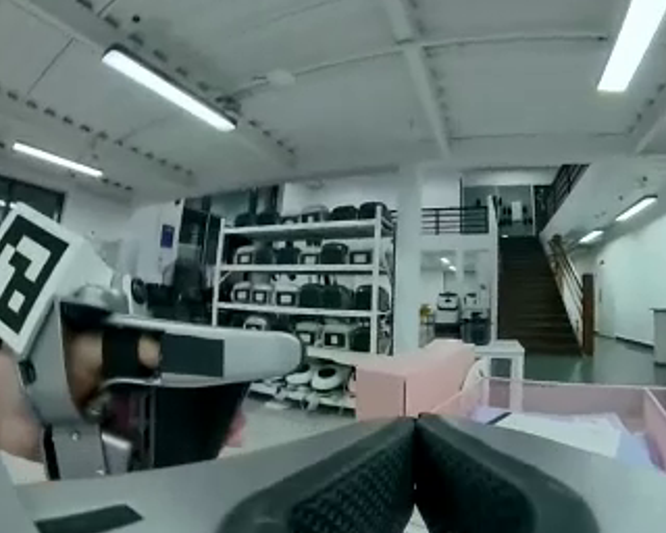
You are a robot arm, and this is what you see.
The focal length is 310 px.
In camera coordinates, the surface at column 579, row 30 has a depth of 1.3 m.
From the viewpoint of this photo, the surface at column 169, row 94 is 2.2 m away.
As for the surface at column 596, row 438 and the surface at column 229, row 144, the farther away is the surface at column 229, row 144.
